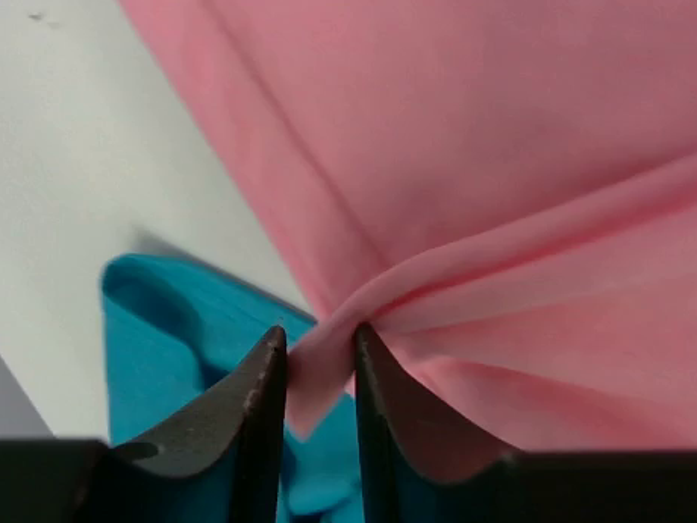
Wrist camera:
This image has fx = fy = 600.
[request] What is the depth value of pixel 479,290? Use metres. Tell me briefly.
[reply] 0.144 m, roughly.
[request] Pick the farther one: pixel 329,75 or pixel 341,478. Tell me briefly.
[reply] Pixel 341,478, by depth.
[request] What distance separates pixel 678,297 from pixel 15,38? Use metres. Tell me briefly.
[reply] Close to 0.223 m.
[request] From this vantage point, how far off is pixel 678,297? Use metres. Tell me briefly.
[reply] Looks like 0.127 m.
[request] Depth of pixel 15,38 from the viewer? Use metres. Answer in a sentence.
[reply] The camera is 0.207 m from pixel 15,38.
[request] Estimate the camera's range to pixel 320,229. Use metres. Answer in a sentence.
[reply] It's about 0.170 m away.
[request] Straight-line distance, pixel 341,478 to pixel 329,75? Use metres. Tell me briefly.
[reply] Somewhere around 0.124 m.
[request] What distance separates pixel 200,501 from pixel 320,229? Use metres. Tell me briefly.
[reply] About 0.115 m apart.
